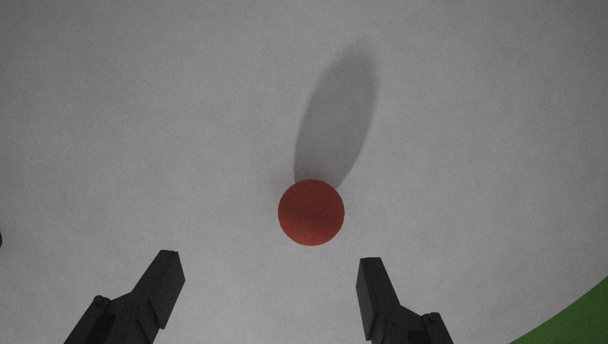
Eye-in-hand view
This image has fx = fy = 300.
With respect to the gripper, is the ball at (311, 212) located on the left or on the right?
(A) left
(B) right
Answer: B
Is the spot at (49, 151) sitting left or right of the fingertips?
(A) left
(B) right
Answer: A
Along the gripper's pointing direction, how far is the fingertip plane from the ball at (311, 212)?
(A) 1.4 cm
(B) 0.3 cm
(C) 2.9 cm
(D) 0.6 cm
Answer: C
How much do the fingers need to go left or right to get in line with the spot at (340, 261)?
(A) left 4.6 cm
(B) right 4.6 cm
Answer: B
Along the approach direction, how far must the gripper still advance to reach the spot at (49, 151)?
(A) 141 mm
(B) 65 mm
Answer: B
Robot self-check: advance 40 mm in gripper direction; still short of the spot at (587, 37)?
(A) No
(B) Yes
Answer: B
